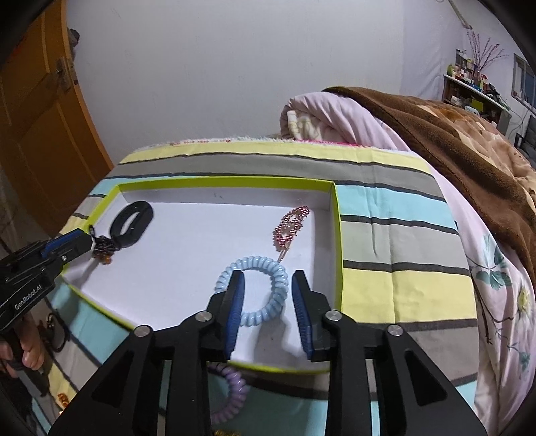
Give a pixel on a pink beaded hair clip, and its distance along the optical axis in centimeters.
(x=291, y=224), 18.3 centimetres

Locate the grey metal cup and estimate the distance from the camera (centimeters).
There isn't a grey metal cup in this view.

